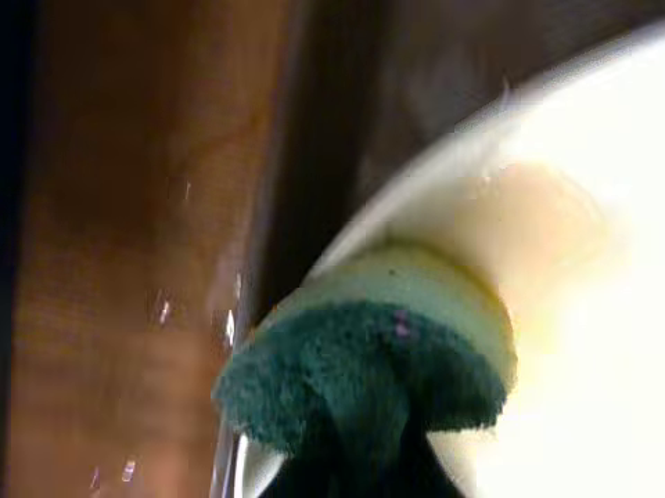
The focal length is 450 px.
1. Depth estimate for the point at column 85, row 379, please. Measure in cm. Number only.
12.1
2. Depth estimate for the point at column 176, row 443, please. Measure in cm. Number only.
12.0
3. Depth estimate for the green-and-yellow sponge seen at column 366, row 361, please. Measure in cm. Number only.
7.4
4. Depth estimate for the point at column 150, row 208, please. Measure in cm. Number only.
10.3
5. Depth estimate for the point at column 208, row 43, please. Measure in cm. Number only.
9.1
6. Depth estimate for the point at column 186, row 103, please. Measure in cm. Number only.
9.5
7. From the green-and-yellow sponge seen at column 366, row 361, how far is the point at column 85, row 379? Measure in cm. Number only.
8.5
